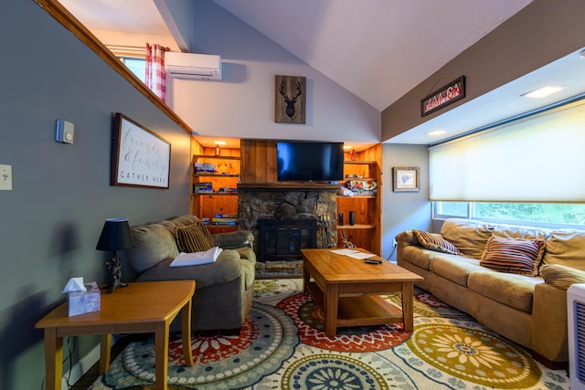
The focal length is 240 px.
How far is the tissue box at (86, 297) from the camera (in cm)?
118.9
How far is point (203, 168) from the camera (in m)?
3.973
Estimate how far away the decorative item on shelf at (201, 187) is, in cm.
395.1
